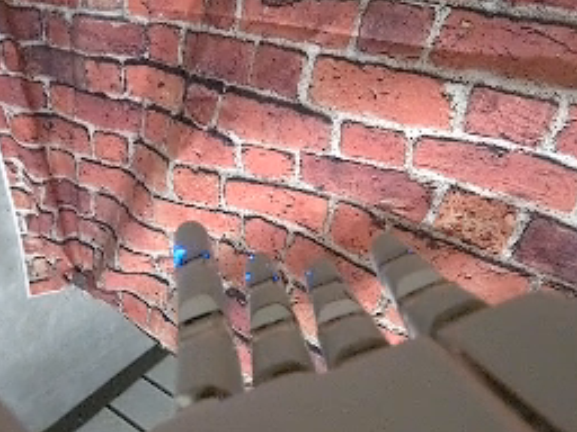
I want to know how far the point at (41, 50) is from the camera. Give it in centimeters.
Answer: It's about 102.7 cm away.
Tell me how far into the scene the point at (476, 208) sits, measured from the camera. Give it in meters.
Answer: Roughly 0.677 m from the viewpoint.
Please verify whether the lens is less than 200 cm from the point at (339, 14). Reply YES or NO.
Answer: YES
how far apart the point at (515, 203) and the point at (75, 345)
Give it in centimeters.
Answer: They're about 142.4 cm apart.
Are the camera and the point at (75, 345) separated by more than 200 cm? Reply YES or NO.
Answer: NO
